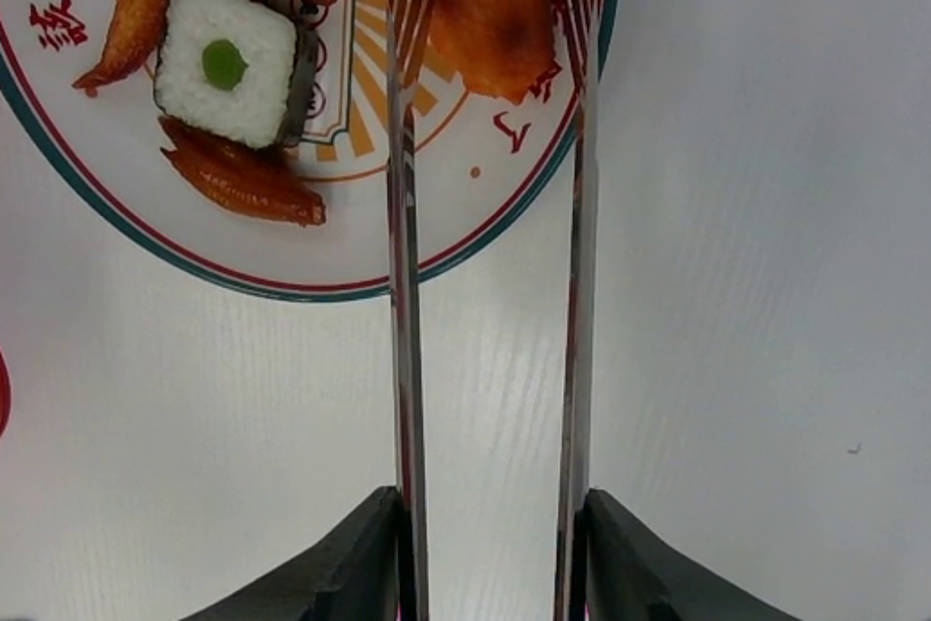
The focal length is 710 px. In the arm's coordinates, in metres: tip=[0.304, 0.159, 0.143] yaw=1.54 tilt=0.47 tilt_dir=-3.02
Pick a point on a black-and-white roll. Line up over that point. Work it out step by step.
Black-and-white roll: pixel (227, 65)
Where the gripper would land: (519, 323)
Offset right in the image ≈ -0.088 m
Offset up in the image ≈ 0.089 m
Image right, in the arm's axes = (cos(yaw), sin(yaw)) = (cos(1.54), sin(1.54)) = (0.031, 1.000)
Image up, in the arm's axes = (-sin(yaw), cos(yaw)) = (-1.000, 0.031)
Move = offset right × image right + offset up × image up = -0.088 × (0.031, 1.000) + 0.089 × (-1.000, 0.031) = (-0.092, -0.085) m
New position = tip + move = (0.304, 0.159) + (-0.092, -0.085) = (0.212, 0.074) m
Distance to move = √((-0.092)² + (-0.085)²) = 0.125 m
Already lined up (within 0.02 m)? 0.125 ≥ 0.02, so no
